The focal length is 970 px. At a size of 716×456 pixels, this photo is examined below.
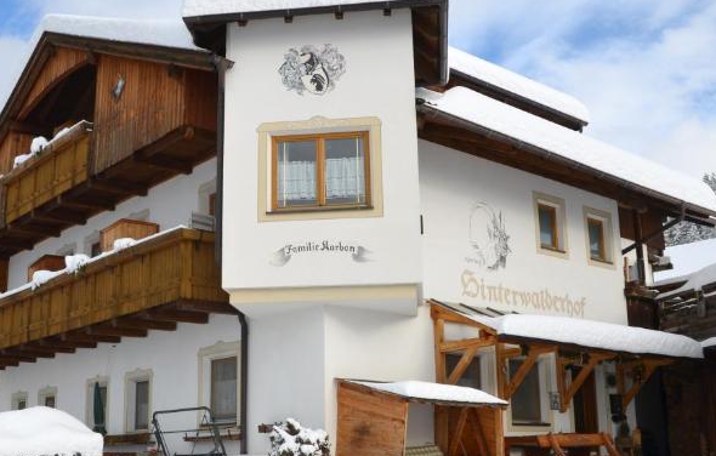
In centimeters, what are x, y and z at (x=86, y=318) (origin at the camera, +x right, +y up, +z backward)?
(-520, -174, -1831)

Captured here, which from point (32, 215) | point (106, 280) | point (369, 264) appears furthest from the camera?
point (32, 215)

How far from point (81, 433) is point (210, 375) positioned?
533 cm

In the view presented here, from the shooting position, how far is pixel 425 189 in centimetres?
1767

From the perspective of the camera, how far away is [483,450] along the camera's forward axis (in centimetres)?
1560

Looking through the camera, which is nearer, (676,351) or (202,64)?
(202,64)

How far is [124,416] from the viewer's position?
64.6 feet

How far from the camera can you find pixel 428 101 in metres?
16.2

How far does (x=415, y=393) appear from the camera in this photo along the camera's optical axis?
46.3 feet

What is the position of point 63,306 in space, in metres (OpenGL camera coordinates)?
(-5.98, -1.59, -19.35)

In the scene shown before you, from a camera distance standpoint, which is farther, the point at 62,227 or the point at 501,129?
the point at 62,227

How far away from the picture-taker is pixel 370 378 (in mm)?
15819

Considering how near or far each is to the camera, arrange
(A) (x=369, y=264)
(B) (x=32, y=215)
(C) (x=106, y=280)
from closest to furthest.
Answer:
1. (A) (x=369, y=264)
2. (C) (x=106, y=280)
3. (B) (x=32, y=215)

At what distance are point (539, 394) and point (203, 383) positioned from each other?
651cm

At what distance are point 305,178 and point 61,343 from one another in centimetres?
831

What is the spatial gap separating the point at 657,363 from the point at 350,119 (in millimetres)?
8493

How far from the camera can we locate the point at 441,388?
14.9m

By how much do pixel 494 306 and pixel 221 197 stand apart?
5.90 m

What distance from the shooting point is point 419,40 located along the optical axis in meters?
16.7

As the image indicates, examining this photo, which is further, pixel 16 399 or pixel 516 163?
pixel 16 399

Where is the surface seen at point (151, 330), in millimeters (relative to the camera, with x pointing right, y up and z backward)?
(-4112, -2040, -19083)

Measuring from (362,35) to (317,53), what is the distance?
787 millimetres

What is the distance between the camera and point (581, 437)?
56.5 ft
